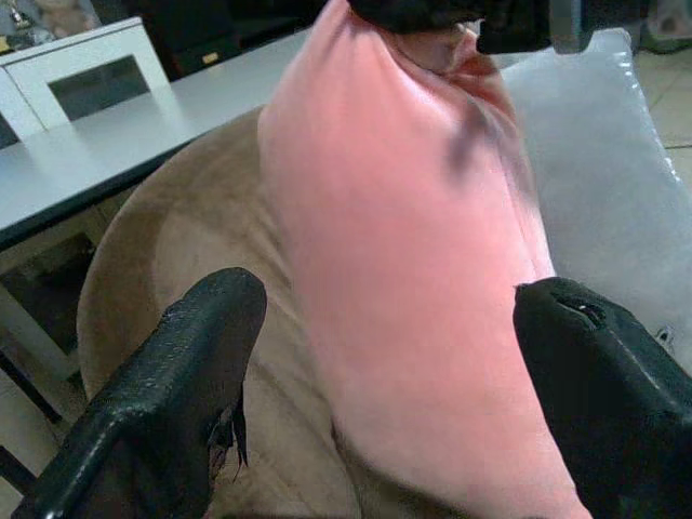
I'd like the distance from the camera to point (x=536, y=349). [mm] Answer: 92
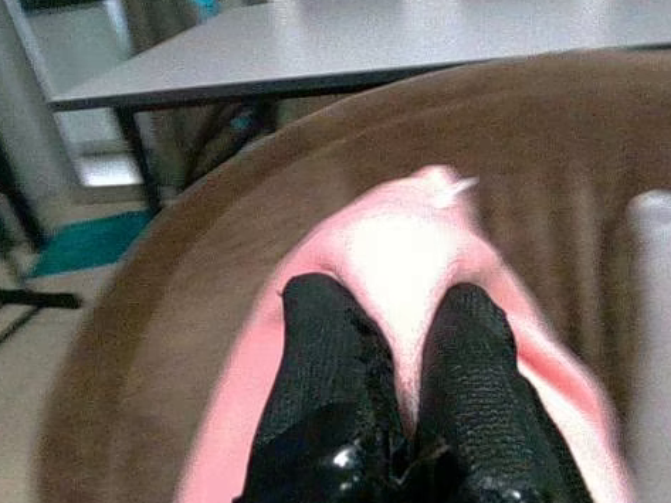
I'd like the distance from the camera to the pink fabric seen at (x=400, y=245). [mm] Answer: 86
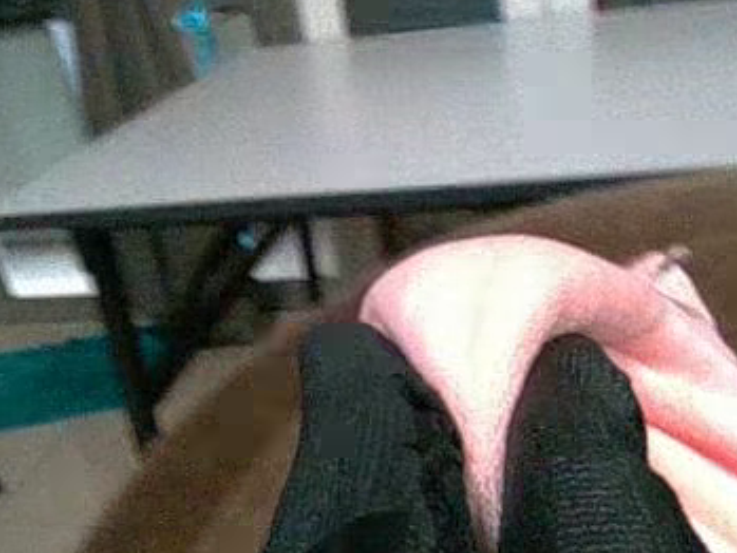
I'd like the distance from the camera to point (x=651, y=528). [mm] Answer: 61
